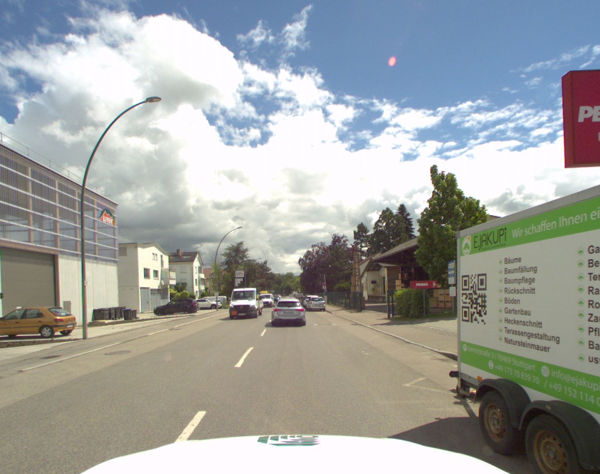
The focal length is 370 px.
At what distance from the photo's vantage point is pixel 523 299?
3.54 m

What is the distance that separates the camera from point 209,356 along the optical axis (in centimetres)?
954

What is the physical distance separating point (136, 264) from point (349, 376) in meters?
49.1

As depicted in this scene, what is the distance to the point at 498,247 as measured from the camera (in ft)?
13.2

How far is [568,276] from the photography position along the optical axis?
3037mm

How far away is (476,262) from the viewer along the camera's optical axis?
14.5 feet

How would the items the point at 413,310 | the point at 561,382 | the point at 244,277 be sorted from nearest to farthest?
the point at 561,382
the point at 413,310
the point at 244,277

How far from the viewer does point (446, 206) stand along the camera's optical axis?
2290 cm

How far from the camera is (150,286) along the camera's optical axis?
54.2m

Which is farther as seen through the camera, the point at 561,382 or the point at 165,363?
the point at 165,363

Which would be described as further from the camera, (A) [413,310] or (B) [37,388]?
(A) [413,310]

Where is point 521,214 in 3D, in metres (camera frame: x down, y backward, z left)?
(-0.18, -3.66, -2.06)

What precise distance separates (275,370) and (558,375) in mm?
5377

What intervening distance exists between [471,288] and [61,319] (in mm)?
17466

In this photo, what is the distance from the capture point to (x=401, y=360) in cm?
862

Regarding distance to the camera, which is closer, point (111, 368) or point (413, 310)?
point (111, 368)

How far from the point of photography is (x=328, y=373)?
7152 mm

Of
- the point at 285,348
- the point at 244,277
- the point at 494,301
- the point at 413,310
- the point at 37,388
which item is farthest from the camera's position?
the point at 244,277

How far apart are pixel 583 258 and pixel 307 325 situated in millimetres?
17540

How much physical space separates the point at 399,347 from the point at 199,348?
6.10 metres

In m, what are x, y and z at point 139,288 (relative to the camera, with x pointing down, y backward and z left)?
(7.00, -49.65, 22.06)

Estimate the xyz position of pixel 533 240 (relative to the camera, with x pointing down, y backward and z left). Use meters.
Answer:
(0.05, -3.50, -2.09)

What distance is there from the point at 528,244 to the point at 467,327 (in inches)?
55.9
